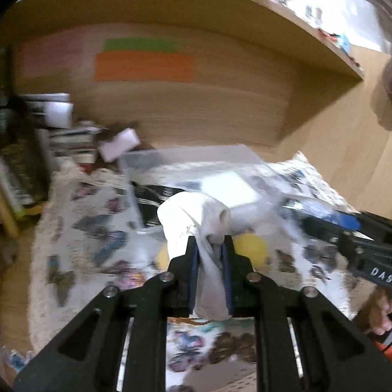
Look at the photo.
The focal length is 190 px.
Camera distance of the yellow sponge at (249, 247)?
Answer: 20.9 centimeters.
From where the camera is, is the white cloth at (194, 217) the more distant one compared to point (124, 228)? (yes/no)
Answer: No.
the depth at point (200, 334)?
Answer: 15.8 centimeters.
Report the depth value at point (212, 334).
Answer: 15.8 centimeters.
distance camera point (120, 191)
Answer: 31.2 centimeters.
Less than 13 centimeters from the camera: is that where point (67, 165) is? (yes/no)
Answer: No.
